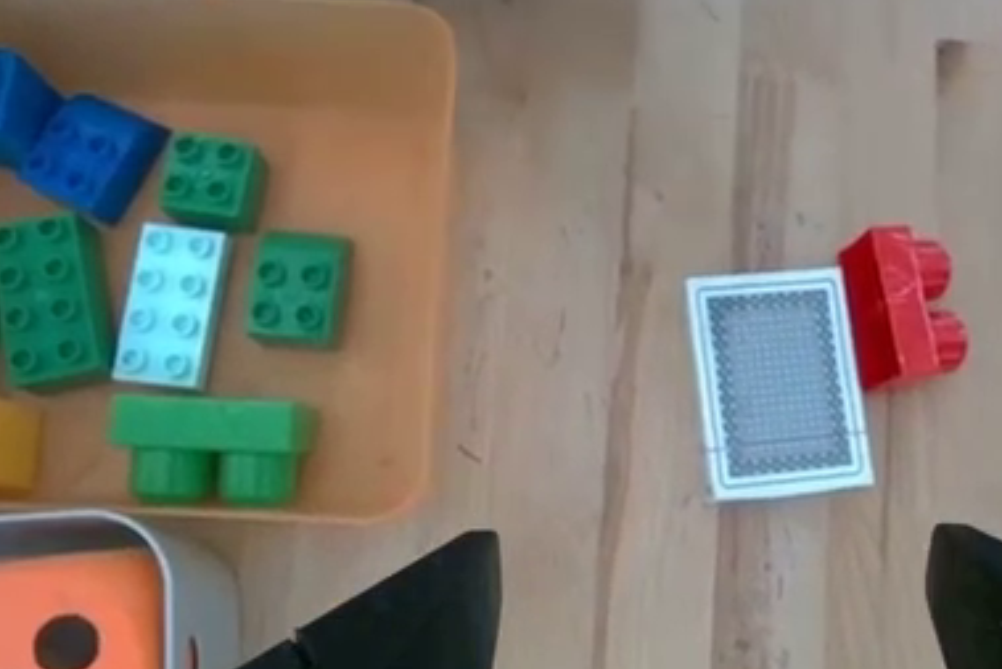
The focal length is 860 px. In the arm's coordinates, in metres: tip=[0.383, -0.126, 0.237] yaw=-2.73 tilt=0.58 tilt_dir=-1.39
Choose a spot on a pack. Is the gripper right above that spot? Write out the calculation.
Pack: at (778, 384)
Going straight down, the gripper lands at: (572, 584)
Offset right in the picture ≈ 0.081 m
Offset up in the picture ≈ 0.078 m
Picture right, in the arm's axes = (cos(yaw), sin(yaw)) = (cos(-2.73), sin(-2.73)) = (-0.916, -0.400)
Picture up, in the arm's axes = (-sin(yaw), cos(yaw)) = (0.400, -0.916)
Move = offset right * picture right + offset up * picture up = 0.081 * (-0.916, -0.400) + 0.078 * (0.400, -0.916) = (-0.043, -0.104) m
Target = tip + move = (0.383, -0.126) + (-0.043, -0.104) = (0.340, -0.230) m
Distance to move = sqrt((-0.043)^2 + (-0.104)^2) = 0.113 m
Lined up (within 0.02 m)? 0.113 >= 0.02, so no
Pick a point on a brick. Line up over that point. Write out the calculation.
Brick: at (905, 305)
Going straight down, the gripper lands at: (572, 584)
Offset right in the picture ≈ 0.129 m
Offset up in the picture ≈ 0.107 m
Picture right, in the arm's axes = (cos(yaw), sin(yaw)) = (cos(-2.73), sin(-2.73)) = (-0.916, -0.400)
Picture up, in the arm's axes = (-sin(yaw), cos(yaw)) = (0.400, -0.916)
Move = offset right * picture right + offset up * picture up = 0.129 * (-0.916, -0.400) + 0.107 * (0.400, -0.916) = (-0.075, -0.150) m
Target = tip + move = (0.383, -0.126) + (-0.075, -0.150) = (0.308, -0.276) m
Distance to move = sqrt((-0.075)^2 + (-0.150)^2) = 0.168 m
Already lined up (within 0.02 m)? 0.168 >= 0.02, so no
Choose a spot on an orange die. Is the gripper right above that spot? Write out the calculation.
Orange die: at (6, 662)
Going straight down, the gripper lands at: (572, 584)
Offset right in the picture ≈ -0.165 m
Offset up in the picture ≈ -0.022 m
Picture right, in the arm's axes = (cos(yaw), sin(yaw)) = (cos(-2.73), sin(-2.73)) = (-0.916, -0.400)
Picture up, in the arm's axes = (-sin(yaw), cos(yaw)) = (0.400, -0.916)
Move = offset right * picture right + offset up * picture up = -0.165 * (-0.916, -0.400) + (-0.022) * (0.400, -0.916) = (0.142, 0.086) m
Target = tip + move = (0.383, -0.126) + (0.142, 0.086) = (0.525, -0.040) m
Distance to move = sqrt(0.142^2 + 0.086^2) = 0.166 m
Lined up (within 0.02 m)? 0.166 >= 0.02, so no
